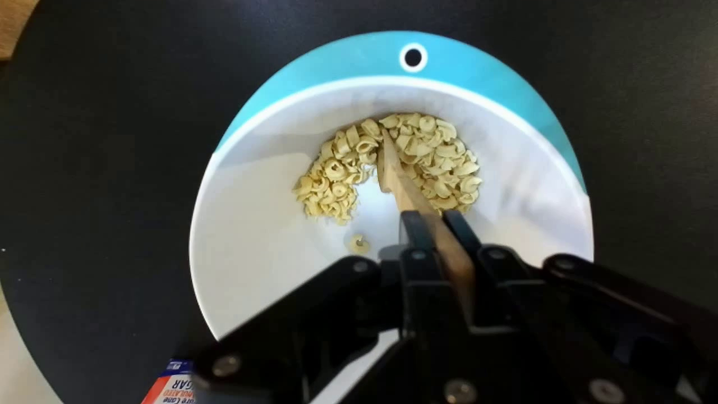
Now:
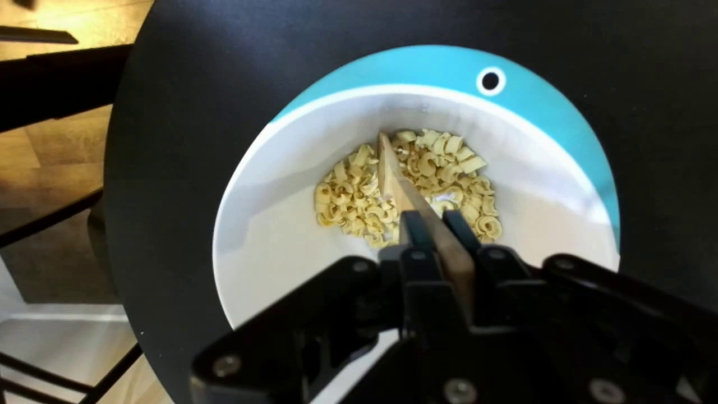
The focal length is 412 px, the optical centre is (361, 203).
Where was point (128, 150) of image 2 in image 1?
[56, 42]
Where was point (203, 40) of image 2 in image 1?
out of view
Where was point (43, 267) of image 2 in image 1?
out of view
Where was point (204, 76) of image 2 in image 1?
out of view
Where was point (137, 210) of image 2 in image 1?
[44, 113]
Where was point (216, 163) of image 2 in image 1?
[164, 94]
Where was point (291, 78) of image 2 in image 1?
[281, 36]
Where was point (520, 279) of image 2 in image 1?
on the gripper
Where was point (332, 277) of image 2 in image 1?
on the gripper
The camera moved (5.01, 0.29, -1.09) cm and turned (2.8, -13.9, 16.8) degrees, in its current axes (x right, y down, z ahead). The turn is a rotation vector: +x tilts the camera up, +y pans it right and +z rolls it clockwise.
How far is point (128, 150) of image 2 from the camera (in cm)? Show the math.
In image 1: (56, 42)
Lens distortion: small
With the camera's turn undone = (56, 42) rotated by (-2.8, 13.9, -16.8) degrees = (167, 152)
Parallax in x = 167 - 128 = 39 px
Pixels from centre = 167 - 361 = -194 px
Depth = (focal length * move right - pixels from centre * move ahead) / parallax = (412 * 5.01 - (-194) * (-1.09)) / 39 = (2064.12 - 211.46) / 39 = 1852.66 / 39 = 47.5 cm
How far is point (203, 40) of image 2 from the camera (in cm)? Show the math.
In image 1: out of view, so can't triangulate
Depth by eye ~ 40.9 cm
